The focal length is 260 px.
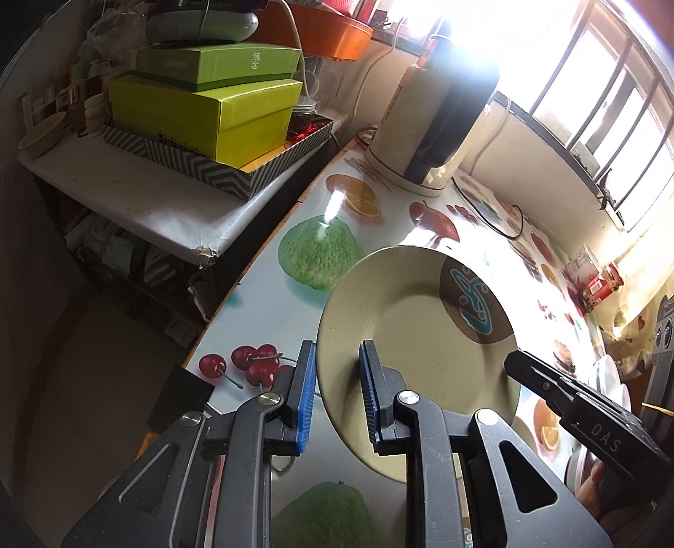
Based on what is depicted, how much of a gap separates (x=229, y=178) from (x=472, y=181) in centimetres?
51.1

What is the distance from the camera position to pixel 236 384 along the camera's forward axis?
15.2 centimetres

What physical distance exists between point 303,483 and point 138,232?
257mm

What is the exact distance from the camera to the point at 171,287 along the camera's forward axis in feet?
1.389

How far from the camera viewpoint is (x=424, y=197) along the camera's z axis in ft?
1.174

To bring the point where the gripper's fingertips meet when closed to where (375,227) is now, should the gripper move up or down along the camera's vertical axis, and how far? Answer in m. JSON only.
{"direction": "up", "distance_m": 0.095}

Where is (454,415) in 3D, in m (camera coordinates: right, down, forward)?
(0.039, 0.044, 0.070)

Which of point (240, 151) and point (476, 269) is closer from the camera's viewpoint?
point (240, 151)

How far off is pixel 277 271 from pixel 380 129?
0.277 m

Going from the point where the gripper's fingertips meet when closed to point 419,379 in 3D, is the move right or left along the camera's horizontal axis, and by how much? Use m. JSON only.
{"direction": "right", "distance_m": 0.048}

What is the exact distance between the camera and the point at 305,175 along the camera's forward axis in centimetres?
34.9

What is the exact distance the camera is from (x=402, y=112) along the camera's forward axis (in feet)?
0.939

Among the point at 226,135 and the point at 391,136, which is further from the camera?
the point at 391,136

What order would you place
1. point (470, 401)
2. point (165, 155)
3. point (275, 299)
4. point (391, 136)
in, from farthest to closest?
point (391, 136) > point (165, 155) > point (275, 299) > point (470, 401)

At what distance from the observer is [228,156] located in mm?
237

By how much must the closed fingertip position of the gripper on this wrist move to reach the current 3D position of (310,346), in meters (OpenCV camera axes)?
(-0.011, -0.007, -0.019)

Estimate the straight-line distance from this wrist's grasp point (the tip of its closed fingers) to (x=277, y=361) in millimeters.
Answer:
59

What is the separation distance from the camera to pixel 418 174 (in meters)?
0.328

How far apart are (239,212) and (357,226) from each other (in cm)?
12.3

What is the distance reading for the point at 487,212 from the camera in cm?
42.2

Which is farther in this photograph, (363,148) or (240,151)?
(363,148)

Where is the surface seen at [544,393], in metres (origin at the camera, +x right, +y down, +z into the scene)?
(0.129, 0.068, 0.108)

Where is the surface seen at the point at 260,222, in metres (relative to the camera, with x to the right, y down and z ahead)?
(-0.081, -0.065, 0.270)

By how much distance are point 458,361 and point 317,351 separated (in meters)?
0.092

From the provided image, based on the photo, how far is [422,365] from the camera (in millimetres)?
137

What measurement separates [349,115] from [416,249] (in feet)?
1.590

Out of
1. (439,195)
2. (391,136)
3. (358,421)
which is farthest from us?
(439,195)
